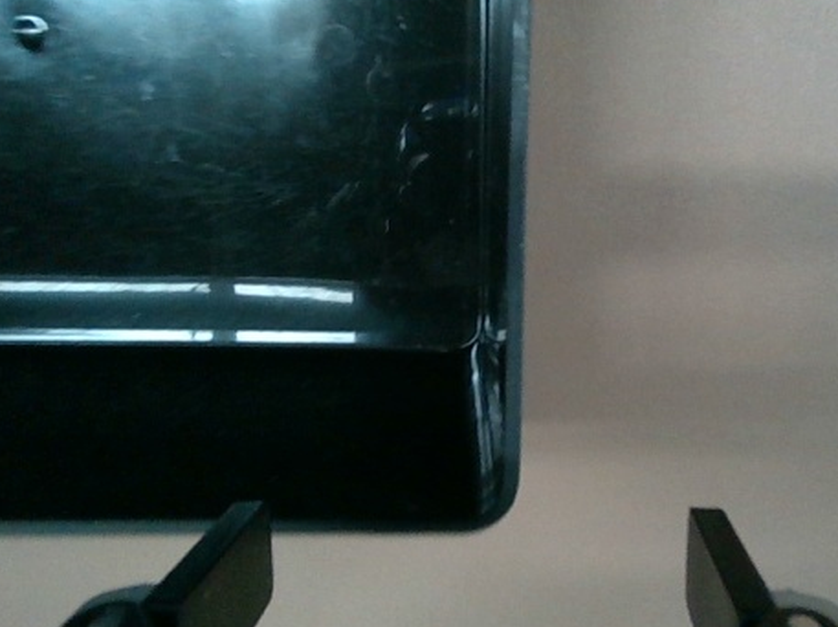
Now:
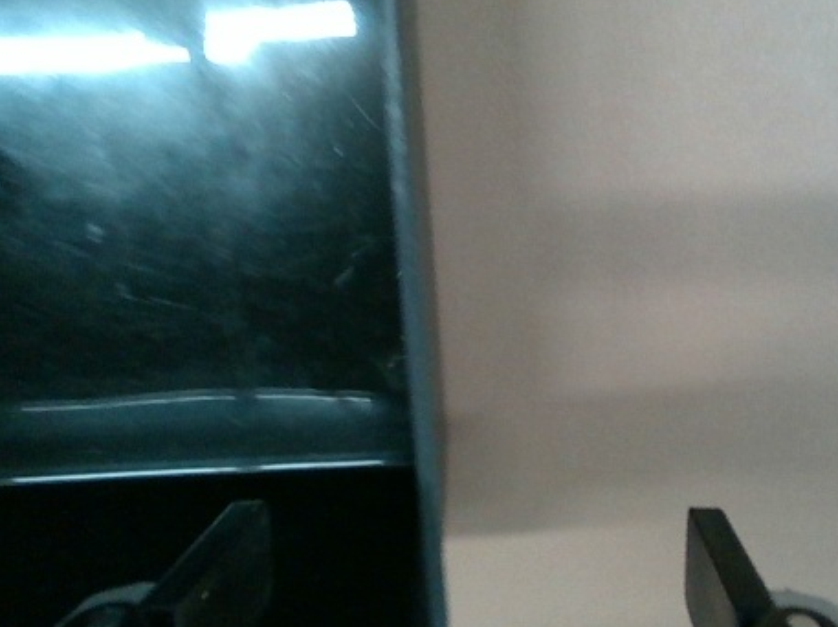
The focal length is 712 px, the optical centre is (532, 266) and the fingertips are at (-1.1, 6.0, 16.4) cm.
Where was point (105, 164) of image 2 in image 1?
[162, 19]
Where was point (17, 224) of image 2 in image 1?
[65, 73]
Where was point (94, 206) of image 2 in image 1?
[148, 62]
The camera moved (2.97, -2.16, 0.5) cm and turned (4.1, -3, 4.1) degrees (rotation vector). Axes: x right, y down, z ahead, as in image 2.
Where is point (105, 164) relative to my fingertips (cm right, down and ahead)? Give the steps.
Match in image 1: (162, 19)
Lens distortion: small
Corrected for the turn = (162, 19) rotated by (-4.1, 3, -4.1) degrees = (201, 105)
Shift in x = 201 − 105 = 96 px
Pixels from centre = 201 − 532 = -331 px
Depth = (focal length × move right − pixels from centre × move ahead) ÷ shift = (712 × 2.97 − (-331) × 0.5) ÷ 96 = (2114.64 − (-165.5)) ÷ 96 = 2280.14 ÷ 96 = 23.8 cm
Right of the camera ≈ -14.4 cm
Down from the camera ≈ -3.5 cm
Offset = (right, down, depth) − fingertips = (-14.4, -3.5, 23.8) − (-1.1, 6.0, 16.4) = (-13.3, -9.5, 7.4) cm
If I closed now, would that point be between the fingertips? no
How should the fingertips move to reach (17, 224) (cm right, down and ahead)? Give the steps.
Match in image 1: (65, 73)
Lens distortion: small
Corrected for the turn = (65, 73) rotated by (-4.1, 3, -4.1) degrees = (113, 163)
Shift in x = 113 − 17 = 96 px
Pixels from centre = 113 − 532 = -419 px
Depth = (focal length × move right − pixels from centre × move ahead) ÷ shift = (712 × 2.97 − (-419) × 0.5) ÷ 96 = (2114.64 − (-209.5)) ÷ 96 = 2324.14 ÷ 96 = 24.2 cm
Right of the camera ≈ -17.7 cm
Down from the camera ≈ -1.5 cm
Offset = (right, down, depth) − fingertips = (-17.7, -1.5, 24.2) − (-1.1, 6.0, 16.4) = (-16.6, -7.5, 7.8) cm
If I closed now, would that point be between the fingertips? no
